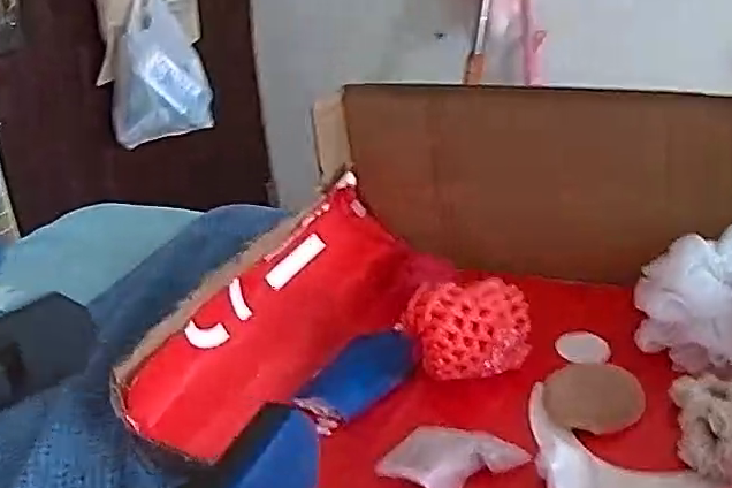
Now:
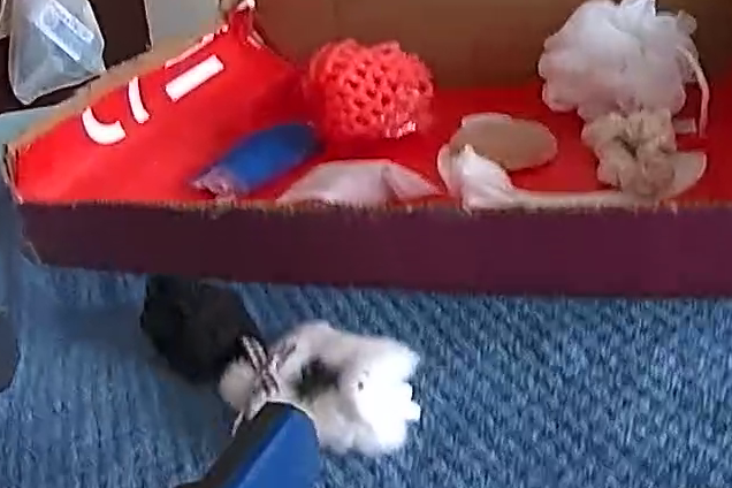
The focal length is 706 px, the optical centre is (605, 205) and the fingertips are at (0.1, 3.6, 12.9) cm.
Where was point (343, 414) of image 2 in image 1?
out of view
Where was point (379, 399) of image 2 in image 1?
out of view
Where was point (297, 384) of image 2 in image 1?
out of view
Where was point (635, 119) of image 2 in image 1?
[719, 409]
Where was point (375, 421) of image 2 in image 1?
out of view
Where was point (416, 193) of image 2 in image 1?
[506, 468]
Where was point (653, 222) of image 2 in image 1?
out of view
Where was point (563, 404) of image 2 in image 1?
out of view
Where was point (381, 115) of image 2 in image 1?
[478, 360]
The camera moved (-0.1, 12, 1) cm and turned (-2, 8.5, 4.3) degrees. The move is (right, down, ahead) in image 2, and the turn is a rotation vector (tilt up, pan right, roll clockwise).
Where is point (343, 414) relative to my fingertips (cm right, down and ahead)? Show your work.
Match in image 1: out of view, so can't triangulate
Depth by eye ≈ 17.4 cm
Right of the camera ≈ -7.0 cm
Down from the camera ≈ 5.6 cm
From the fingertips = (right, down, depth) - fingertips = (-7.0, 5.6, 17.4) - (0.1, 3.6, 12.9) = (-7.1, 2.0, 4.5) cm
If I closed now, would that point be between the fingertips? no
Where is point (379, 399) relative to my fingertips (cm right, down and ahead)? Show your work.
Match in image 1: out of view, so can't triangulate
Depth by eye ≈ 17.8 cm
Right of the camera ≈ -6.1 cm
Down from the camera ≈ 5.2 cm
From the fingertips = (right, down, depth) - fingertips = (-6.1, 5.2, 17.8) - (0.1, 3.6, 12.9) = (-6.2, 1.6, 4.9) cm
If I closed now, would that point be between the fingertips? no
